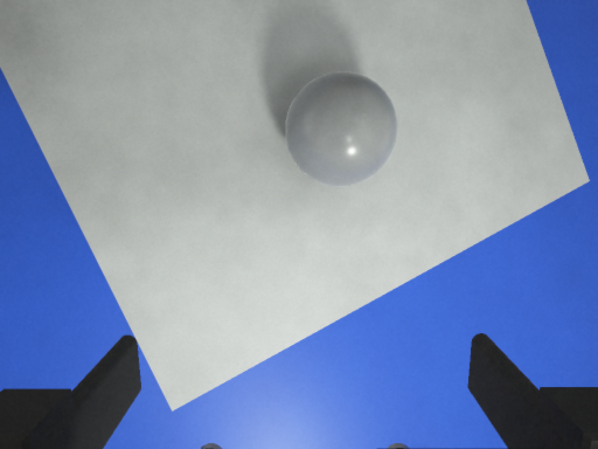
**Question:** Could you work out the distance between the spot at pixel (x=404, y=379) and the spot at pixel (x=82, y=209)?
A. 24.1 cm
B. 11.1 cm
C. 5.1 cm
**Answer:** A. 24.1 cm

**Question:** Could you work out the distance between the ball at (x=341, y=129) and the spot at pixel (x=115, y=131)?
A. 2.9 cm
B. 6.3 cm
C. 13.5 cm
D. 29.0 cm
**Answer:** C. 13.5 cm

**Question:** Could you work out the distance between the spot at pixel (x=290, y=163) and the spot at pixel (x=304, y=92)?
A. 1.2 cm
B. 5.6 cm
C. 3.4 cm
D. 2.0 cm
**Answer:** B. 5.6 cm

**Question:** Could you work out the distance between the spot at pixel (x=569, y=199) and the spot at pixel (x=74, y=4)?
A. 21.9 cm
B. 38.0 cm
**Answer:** B. 38.0 cm

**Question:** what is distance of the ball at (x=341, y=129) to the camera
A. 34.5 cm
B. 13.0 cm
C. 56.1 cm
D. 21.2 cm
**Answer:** D. 21.2 cm

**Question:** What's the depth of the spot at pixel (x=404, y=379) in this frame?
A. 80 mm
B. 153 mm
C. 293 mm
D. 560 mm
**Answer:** C. 293 mm

